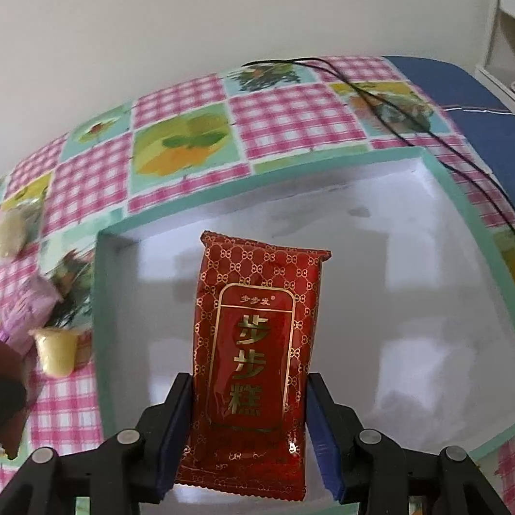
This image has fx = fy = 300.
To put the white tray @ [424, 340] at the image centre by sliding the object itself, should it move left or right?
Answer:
left
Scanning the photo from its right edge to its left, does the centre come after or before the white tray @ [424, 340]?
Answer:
after
